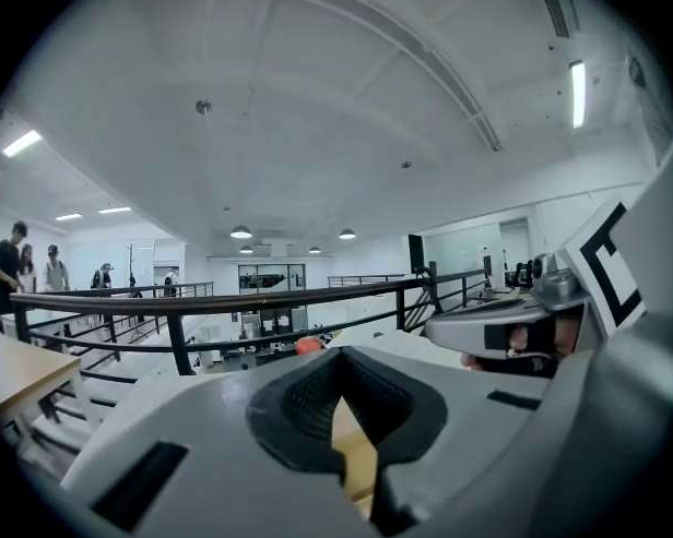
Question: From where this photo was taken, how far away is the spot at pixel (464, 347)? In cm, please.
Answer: roughly 10.4cm

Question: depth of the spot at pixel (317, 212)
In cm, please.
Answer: roughly 509.8cm

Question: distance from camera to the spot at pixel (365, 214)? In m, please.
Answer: roughly 5.233m

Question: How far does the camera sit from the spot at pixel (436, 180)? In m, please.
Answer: roughly 3.326m

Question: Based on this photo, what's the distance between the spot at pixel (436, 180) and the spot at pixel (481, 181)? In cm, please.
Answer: roughly 104.6cm

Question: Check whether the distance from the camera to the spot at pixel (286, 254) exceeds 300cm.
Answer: yes

